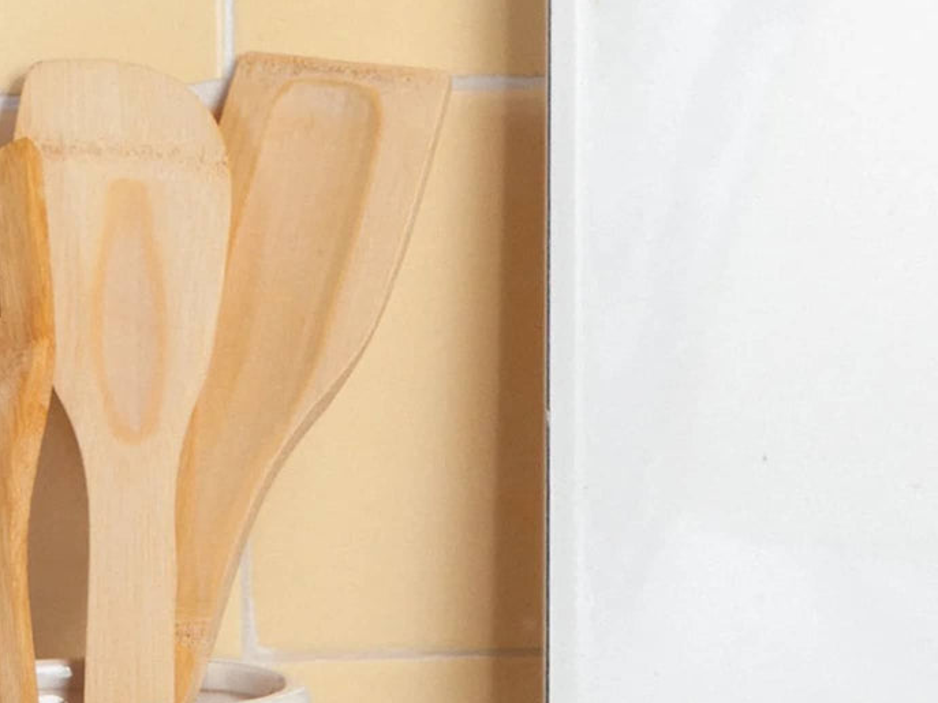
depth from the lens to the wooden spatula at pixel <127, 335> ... 86.8 centimeters
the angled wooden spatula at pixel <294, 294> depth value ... 89.1 centimeters
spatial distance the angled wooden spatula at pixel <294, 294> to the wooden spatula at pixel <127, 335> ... 5.7 centimeters
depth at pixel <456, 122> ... 92.4 centimeters
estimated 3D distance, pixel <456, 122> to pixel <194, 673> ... 20.4 centimeters
